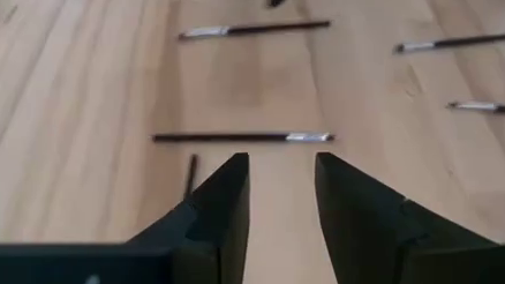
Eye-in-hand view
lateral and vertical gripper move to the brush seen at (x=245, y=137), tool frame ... 1.5 centimeters left, then 6.6 centimeters down
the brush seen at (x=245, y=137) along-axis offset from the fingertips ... 16.9 centimeters
